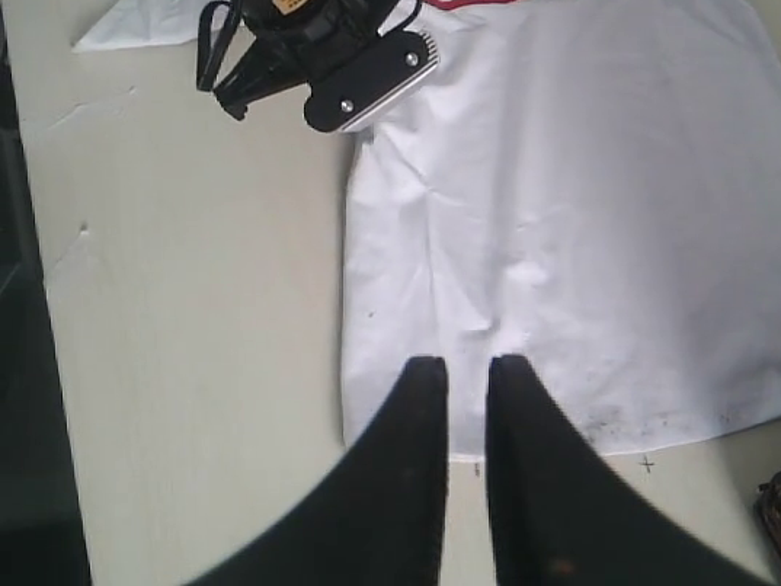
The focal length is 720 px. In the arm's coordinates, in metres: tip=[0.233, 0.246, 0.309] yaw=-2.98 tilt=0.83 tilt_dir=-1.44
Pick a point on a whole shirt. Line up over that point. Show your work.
Whole shirt: pixel (582, 179)
Where the gripper would land: (426, 529)
Error right in the picture ≈ 0.104 m
Error up in the picture ≈ 0.230 m
Picture right, in the arm's axes = (cos(yaw), sin(yaw)) = (cos(-2.98), sin(-2.98)) = (-0.987, -0.161)
Picture up, in the arm's axes = (-sin(yaw), cos(yaw)) = (0.161, -0.987)
Move = error right × picture right + error up × picture up = 0.104 × (-0.987, -0.161) + 0.230 × (0.161, -0.987) = (-0.066, -0.244) m
Goal = tip + move = (0.233, 0.246) + (-0.066, -0.244) = (0.167, 0.002) m
Length of the move = √((-0.066)² + (-0.244)²) = 0.253 m
Lined up before moving (within 0.02 m)? 0.253 ≥ 0.02, so no
